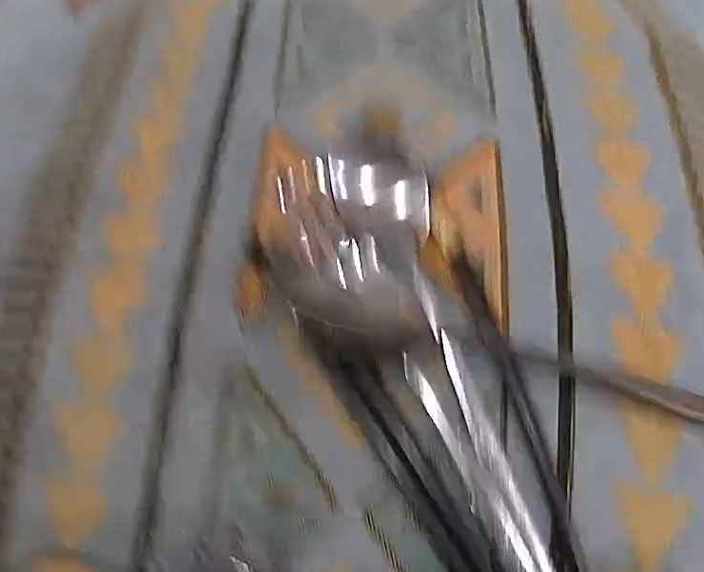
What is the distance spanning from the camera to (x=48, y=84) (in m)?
0.273

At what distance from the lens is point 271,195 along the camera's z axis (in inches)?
8.48

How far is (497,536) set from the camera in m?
0.154

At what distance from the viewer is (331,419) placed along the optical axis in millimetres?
176

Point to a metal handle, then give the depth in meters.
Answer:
(664, 398), 0.168 meters

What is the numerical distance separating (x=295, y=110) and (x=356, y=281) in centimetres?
8.4

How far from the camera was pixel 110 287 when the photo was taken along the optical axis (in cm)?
20.6

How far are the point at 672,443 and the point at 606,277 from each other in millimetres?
58

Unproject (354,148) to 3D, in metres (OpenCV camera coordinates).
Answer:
(0.002, -0.053, 0.222)

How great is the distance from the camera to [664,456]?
0.160m

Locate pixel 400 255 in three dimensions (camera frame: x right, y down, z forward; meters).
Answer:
(0.016, -0.011, 0.197)

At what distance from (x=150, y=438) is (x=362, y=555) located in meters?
0.079

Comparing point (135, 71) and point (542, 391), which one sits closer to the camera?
point (542, 391)

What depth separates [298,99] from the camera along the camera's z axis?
0.237 m

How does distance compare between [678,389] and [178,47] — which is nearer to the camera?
[678,389]

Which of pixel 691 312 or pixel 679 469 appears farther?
pixel 691 312

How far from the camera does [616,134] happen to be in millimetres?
215

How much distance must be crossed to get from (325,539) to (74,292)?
0.132m
